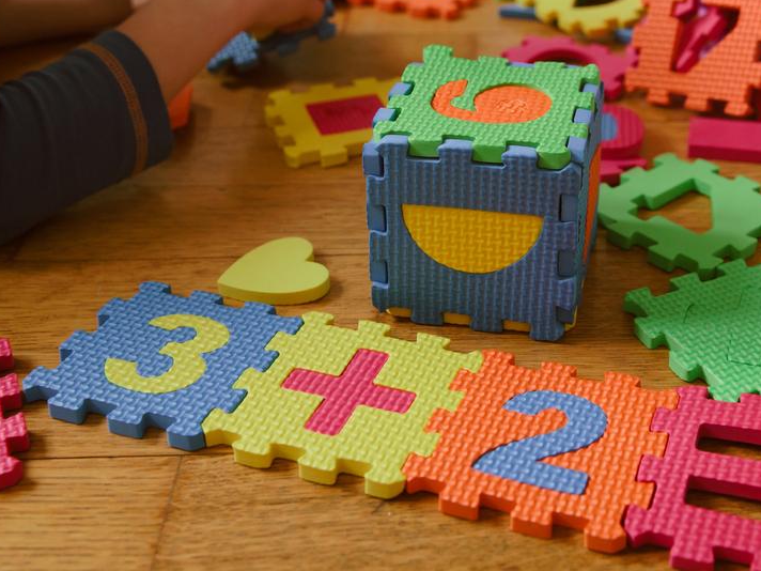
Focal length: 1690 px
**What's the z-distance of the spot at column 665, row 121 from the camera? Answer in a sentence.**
The distance from the camera to the spot at column 665, row 121 is 107.2 cm.

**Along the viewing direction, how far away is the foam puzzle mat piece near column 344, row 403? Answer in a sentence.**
In camera coordinates, the foam puzzle mat piece near column 344, row 403 has a depth of 81.0 cm.

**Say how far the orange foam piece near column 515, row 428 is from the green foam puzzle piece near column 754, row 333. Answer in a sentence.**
As the crow flies, the orange foam piece near column 515, row 428 to the green foam puzzle piece near column 754, row 333 is 14.1 cm.

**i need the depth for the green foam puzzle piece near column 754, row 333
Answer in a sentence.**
Measured from the camera, the green foam puzzle piece near column 754, row 333 is 85.2 cm away.

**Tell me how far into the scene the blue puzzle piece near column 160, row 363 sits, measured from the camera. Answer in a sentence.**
In this image, the depth of the blue puzzle piece near column 160, row 363 is roughly 83.7 cm.

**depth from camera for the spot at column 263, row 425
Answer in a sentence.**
The spot at column 263, row 425 lies at roughly 79.9 cm from the camera.

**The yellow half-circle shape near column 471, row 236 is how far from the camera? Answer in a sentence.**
In camera coordinates, the yellow half-circle shape near column 471, row 236 has a depth of 84.3 cm.

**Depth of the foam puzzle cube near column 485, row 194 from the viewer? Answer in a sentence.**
Along the camera's viewing axis, the foam puzzle cube near column 485, row 194 is 82.7 cm out.

